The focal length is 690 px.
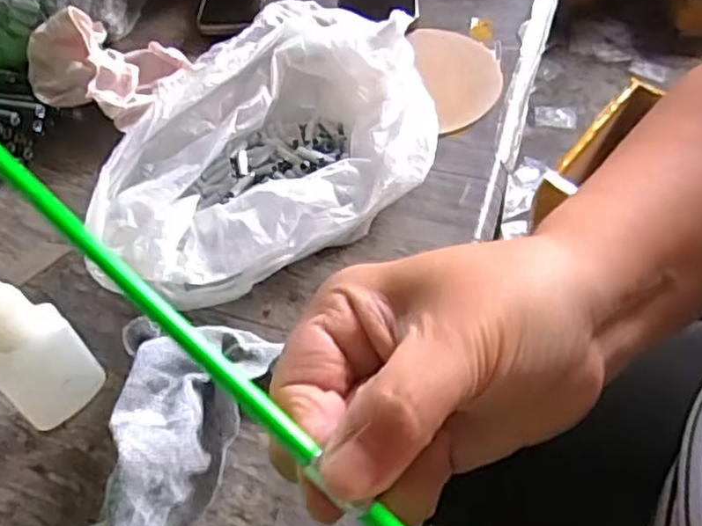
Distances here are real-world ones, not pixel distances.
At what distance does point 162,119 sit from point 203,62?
0.044 meters

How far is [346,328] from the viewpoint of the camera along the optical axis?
21.1 cm

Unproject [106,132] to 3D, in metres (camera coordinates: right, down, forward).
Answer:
(-0.156, -0.084, 0.429)

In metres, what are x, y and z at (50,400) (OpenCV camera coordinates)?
(-0.129, 0.057, 0.306)

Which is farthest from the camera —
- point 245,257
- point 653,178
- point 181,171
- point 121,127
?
point 121,127

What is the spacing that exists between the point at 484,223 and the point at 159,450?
20.4cm

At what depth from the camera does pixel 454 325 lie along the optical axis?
193 mm

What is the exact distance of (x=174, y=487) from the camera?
276 mm

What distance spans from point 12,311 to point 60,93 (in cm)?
19.8

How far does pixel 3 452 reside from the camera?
31.7 cm

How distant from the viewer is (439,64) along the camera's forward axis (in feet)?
1.474

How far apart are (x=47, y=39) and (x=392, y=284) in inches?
13.01

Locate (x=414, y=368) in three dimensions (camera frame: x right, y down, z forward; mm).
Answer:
(16, 26, 184)

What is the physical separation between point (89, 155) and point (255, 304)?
0.533 ft

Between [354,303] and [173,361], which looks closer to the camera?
[354,303]

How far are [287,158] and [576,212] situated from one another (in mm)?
185

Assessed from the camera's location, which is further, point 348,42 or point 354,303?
point 348,42

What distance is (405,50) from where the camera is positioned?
39.1 centimetres

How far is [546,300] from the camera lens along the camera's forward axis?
0.673ft

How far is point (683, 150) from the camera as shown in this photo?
0.909 feet

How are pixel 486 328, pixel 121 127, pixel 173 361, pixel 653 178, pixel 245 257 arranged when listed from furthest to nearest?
pixel 121 127 → pixel 245 257 → pixel 173 361 → pixel 653 178 → pixel 486 328

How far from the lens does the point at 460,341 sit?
18.9cm

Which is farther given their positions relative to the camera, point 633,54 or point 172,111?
point 633,54
